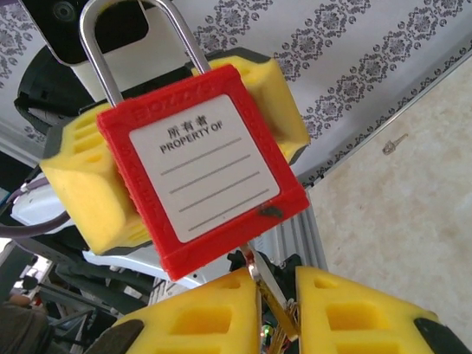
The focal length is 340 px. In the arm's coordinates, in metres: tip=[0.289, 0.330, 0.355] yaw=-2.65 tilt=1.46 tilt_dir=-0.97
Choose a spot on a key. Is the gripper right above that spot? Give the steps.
Key: pixel (257, 282)
Going straight down, the gripper lands at: (279, 282)
Error right in the picture ≈ 0.004 m
Error up in the picture ≈ -0.008 m
Picture right, in the arm's axes = (cos(yaw), sin(yaw)) = (cos(-2.65), sin(-2.65)) = (-0.882, -0.472)
Picture up, in the arm's axes = (-sin(yaw), cos(yaw)) = (0.472, -0.882)
Move = error right × picture right + error up × picture up = 0.004 × (-0.882, -0.472) + (-0.008) × (0.472, -0.882) = (-0.007, 0.005) m
Goal = tip + move = (0.289, 0.330) + (-0.007, 0.005) = (0.282, 0.335) m
Distance to move = √((-0.007)² + 0.005²) = 0.009 m
Lined up (within 0.02 m)? 0.009 < 0.02, so yes
